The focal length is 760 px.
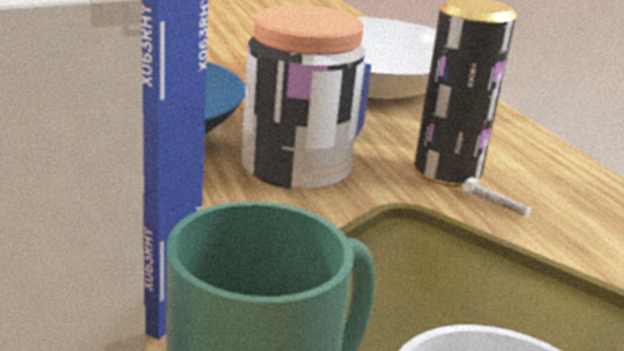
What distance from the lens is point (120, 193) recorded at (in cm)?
22.9

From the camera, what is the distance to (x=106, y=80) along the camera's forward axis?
211 mm

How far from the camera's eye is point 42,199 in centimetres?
21.5

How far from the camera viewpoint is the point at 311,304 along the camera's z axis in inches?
9.85

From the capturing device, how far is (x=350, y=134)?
554 mm

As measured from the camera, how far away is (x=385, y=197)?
0.560 metres

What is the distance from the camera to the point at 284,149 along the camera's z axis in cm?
53.7

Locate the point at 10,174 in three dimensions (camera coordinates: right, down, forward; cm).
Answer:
(-8.5, 0.0, 20.6)

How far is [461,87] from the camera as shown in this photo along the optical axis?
0.546 metres

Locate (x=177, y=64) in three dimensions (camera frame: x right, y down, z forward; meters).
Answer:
(-0.061, -0.050, 0.336)

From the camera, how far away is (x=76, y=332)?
0.242 metres

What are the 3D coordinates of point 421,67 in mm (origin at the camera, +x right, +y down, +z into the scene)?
(115, -115, 809)
